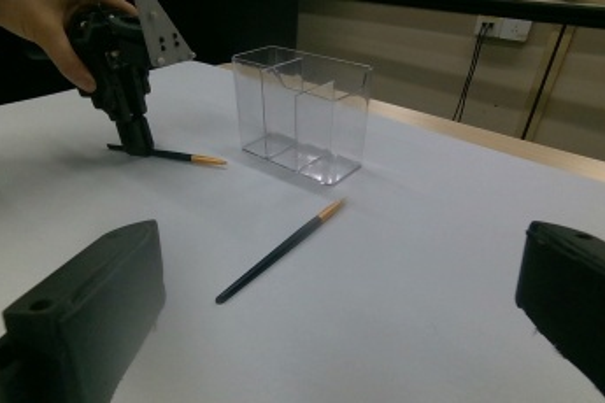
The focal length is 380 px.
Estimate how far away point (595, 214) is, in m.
0.32
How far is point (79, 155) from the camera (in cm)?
40.8
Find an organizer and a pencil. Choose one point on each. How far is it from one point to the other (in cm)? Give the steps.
Organizer: at (281, 127), depth ≈ 36.2 cm
Pencil: at (309, 228), depth ≈ 30.3 cm
Gap in the image plane ≈ 9.7 cm
Depth gap = 36.2 - 30.3 = 5.9 cm
Straight-line distance = √(gap in the image plane² + depth gap²) = √(9.7² + 5.9²) = 11.4 cm
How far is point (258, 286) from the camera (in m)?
0.26
